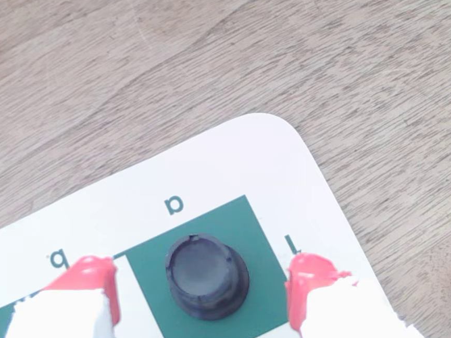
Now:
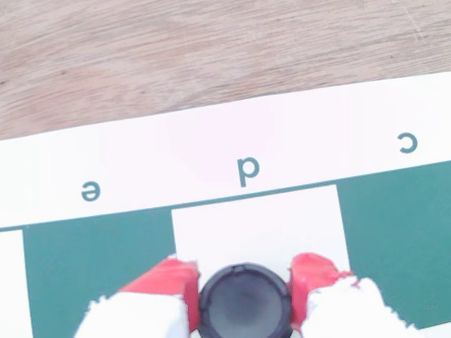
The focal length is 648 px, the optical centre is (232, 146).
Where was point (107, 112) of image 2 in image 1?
out of view
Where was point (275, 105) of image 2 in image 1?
out of view
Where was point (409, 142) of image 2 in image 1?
out of view
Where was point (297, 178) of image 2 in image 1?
out of view
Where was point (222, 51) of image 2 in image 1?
out of view
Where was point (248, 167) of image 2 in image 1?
out of view
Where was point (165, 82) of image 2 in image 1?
out of view
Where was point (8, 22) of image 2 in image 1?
out of view
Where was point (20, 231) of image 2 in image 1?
out of view
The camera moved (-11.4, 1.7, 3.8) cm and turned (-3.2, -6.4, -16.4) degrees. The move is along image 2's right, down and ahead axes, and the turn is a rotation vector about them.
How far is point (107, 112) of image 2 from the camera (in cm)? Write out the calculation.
In image 1: out of view, so can't triangulate
Estimated depth ≈ 15.6 cm
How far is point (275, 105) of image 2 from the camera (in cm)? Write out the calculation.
In image 1: out of view, so can't triangulate
Estimated depth ≈ 15.2 cm
